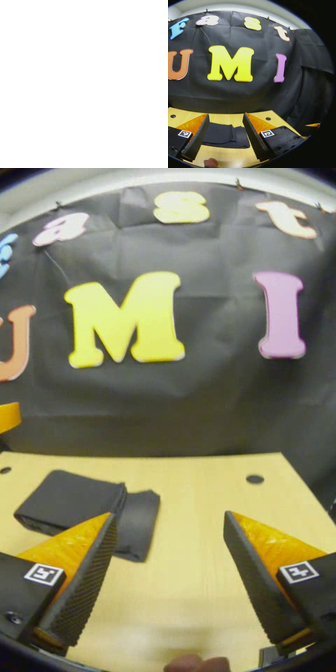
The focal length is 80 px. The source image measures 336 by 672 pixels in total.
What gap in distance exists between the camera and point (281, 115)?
841 mm

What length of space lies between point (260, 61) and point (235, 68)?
0.22m

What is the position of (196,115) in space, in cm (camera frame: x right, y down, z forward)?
(-43.7, 30.9, 43.7)

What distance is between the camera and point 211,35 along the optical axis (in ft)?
1.28

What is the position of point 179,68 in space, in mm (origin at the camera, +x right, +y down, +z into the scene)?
(-522, -141, 344)

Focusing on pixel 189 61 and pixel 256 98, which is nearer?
pixel 189 61

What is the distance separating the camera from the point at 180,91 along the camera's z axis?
362 millimetres

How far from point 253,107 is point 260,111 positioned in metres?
0.12

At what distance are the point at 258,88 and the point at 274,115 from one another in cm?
38.1

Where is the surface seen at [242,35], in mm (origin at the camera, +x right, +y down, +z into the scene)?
(-38, -445, 483)

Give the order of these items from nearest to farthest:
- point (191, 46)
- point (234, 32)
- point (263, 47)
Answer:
point (191, 46) → point (234, 32) → point (263, 47)

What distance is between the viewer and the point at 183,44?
329 millimetres

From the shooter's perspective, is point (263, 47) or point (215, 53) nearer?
point (215, 53)

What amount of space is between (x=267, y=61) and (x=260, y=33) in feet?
1.01

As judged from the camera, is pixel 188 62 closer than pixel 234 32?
Yes

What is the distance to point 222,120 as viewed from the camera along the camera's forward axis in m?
0.50

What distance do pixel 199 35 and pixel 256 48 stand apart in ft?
1.58

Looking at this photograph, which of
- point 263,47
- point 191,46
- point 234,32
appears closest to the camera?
point 191,46

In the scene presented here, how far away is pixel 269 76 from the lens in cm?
61.1

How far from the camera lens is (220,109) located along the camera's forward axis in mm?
531

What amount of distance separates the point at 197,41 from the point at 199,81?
0.37 m

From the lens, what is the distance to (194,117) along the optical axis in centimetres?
41.2

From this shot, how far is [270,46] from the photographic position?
0.59m
